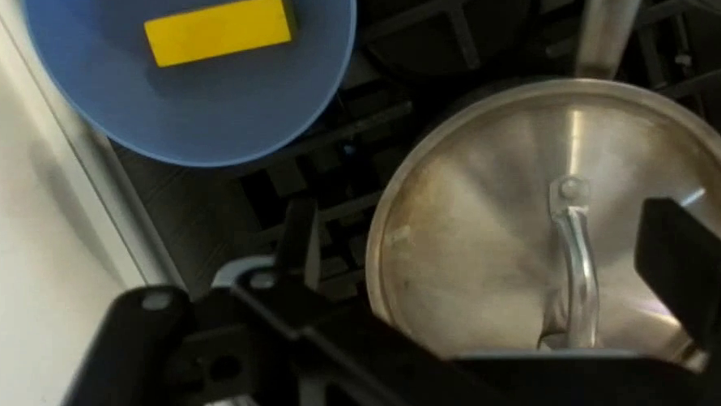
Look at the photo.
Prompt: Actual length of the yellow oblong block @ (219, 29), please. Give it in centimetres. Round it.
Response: I make the yellow oblong block @ (219, 29) about 8 cm.

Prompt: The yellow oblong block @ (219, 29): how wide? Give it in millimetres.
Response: 28 mm

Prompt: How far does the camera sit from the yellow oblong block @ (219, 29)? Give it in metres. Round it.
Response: Somewhere near 0.34 m.

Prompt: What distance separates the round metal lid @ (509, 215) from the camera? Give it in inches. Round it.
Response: 12 in, roughly.

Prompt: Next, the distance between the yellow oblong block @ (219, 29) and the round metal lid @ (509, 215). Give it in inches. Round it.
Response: Close to 7 in.

